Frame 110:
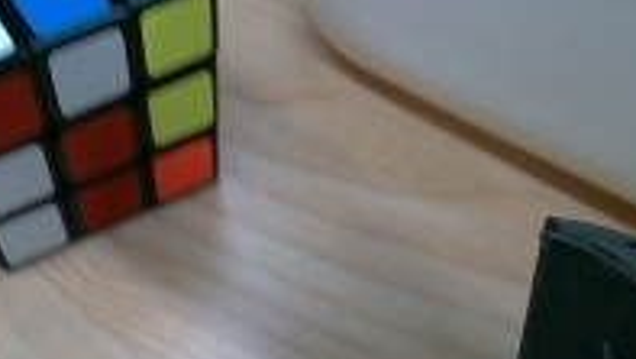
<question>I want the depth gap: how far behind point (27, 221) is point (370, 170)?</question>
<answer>Roughly 0.037 meters</answer>
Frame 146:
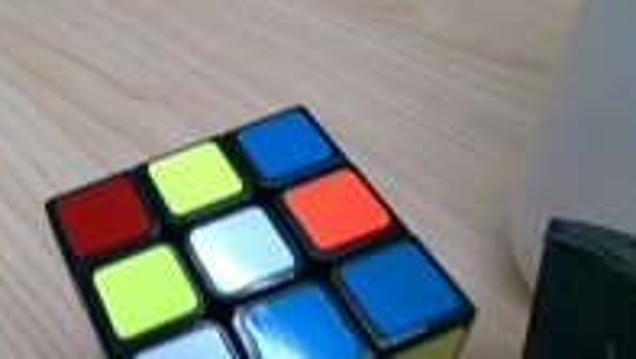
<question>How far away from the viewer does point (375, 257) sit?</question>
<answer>Roughly 0.121 meters</answer>
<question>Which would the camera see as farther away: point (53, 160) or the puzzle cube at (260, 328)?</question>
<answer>Point (53, 160)</answer>
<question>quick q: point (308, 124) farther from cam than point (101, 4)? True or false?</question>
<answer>False</answer>
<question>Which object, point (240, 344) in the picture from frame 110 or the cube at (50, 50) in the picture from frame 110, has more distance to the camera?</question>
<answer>Point (240, 344) in the picture from frame 110</answer>
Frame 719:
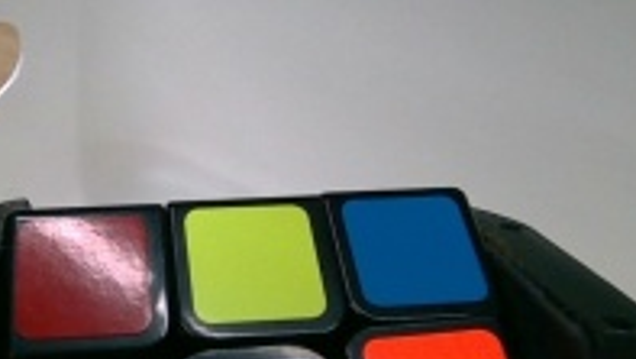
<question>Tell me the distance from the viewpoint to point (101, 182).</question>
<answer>Roughly 0.289 meters</answer>
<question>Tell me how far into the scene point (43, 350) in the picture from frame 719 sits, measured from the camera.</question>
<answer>Roughly 0.076 meters</answer>
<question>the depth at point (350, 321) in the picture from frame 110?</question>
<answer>Roughly 0.149 meters</answer>
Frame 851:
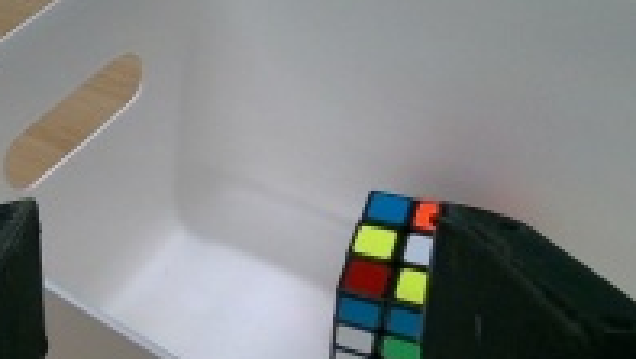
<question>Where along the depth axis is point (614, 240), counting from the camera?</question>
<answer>Roughly 0.292 meters</answer>
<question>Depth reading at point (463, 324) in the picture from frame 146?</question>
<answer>Roughly 0.116 meters</answer>
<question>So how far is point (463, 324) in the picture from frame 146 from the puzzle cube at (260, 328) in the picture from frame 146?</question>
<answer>Roughly 0.032 meters</answer>
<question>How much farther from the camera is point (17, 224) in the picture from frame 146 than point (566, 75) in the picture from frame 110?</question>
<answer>0.043 meters</answer>
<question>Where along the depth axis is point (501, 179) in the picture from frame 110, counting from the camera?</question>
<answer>Roughly 0.176 meters</answer>
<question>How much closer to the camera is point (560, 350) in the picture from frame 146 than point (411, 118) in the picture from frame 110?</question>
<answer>0.093 meters</answer>
